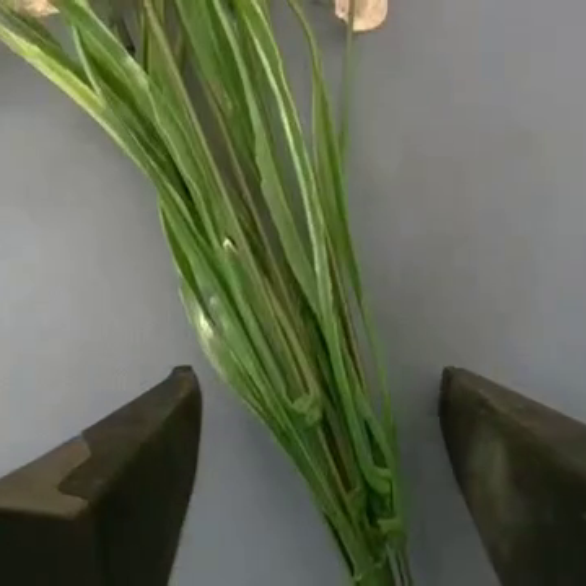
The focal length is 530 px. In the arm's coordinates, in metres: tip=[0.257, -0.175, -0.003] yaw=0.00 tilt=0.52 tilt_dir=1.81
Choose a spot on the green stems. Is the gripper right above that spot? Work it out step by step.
Green stems: pixel (287, 341)
Where the gripper would land: (323, 389)
Gap right in the picture ≈ -0.007 m
Gap up in the picture ≈ 0.010 m
Picture right, in the arm's axes = (cos(yaw), sin(yaw)) = (cos(0.00), sin(0.00)) = (1.000, 0.000)
Picture up, in the arm's axes = (-sin(yaw), cos(yaw)) = (0.000, 1.000)
Move = gap right * picture right + gap up * picture up = -0.007 * (1.000, 0.000) + 0.010 * (0.000, 1.000) = (-0.007, 0.010) m
Goal = tip + move = (0.257, -0.175) + (-0.007, 0.010) = (0.250, -0.165) m
Distance to move = sqrt((-0.007)^2 + 0.010^2) = 0.012 m
Lined up (within 0.02 m)? 0.012 < 0.02, so yes
